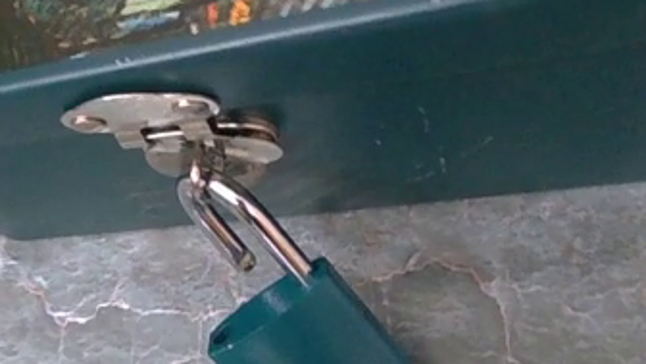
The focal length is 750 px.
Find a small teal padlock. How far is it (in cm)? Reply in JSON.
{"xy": [304, 347], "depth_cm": 11.7}
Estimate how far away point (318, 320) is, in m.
0.117
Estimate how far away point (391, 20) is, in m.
0.080
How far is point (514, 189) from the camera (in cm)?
13.6
